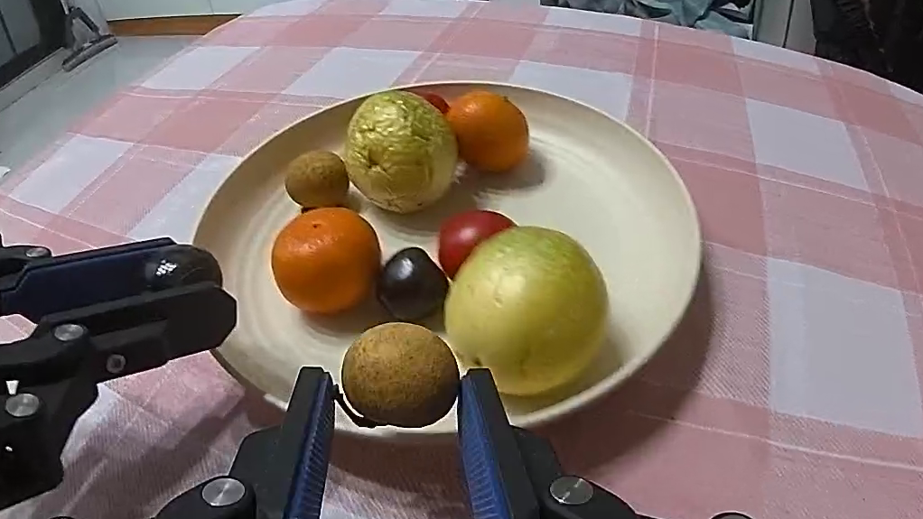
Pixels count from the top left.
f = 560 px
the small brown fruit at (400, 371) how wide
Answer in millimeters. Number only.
25
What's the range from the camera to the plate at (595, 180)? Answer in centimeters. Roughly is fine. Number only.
23
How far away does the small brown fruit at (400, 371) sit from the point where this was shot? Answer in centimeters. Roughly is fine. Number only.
11
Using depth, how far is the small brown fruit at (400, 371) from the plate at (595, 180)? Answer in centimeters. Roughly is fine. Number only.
16
